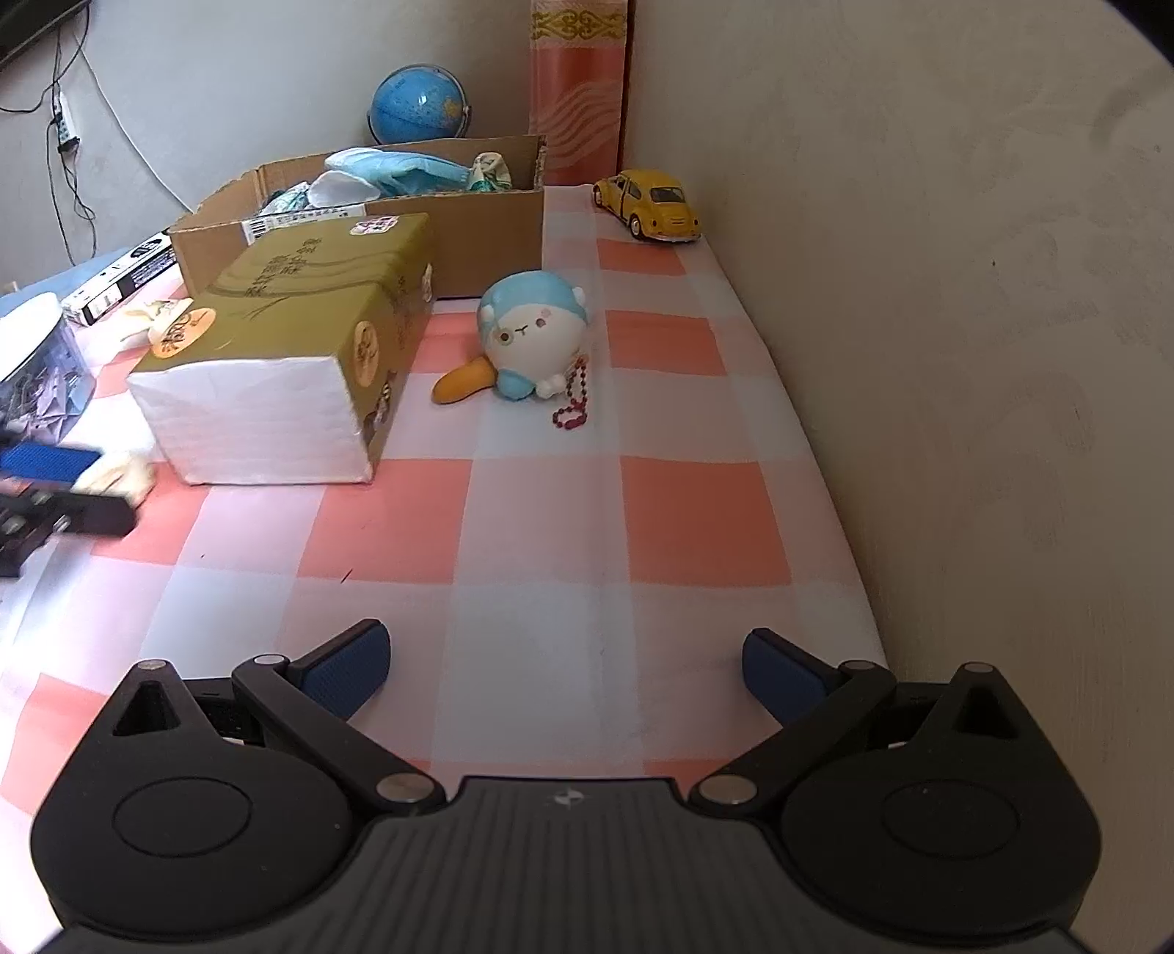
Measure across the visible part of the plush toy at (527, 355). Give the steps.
Real span ≈ 4.1 cm
Edge pixels: (478, 328), (566, 376)
Span in pixels = √((566 − 478)² + (376 − 328)²) = 100 px
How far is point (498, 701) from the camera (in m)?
0.141
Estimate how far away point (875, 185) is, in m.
0.157
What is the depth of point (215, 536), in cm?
17.5
